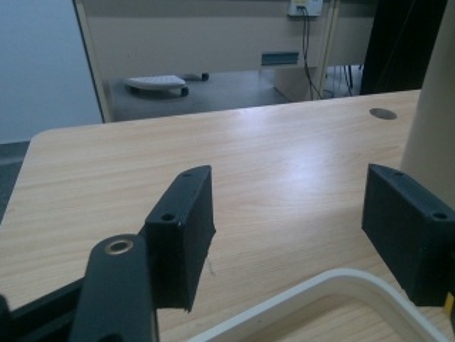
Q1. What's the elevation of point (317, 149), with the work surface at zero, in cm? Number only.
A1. 0.0

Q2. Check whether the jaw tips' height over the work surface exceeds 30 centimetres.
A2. no

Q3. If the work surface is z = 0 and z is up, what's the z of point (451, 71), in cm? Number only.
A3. 16.2

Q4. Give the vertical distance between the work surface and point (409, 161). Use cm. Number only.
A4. 8.4

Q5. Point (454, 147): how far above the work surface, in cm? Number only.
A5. 11.7

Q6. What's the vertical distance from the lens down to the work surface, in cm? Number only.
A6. 21.4

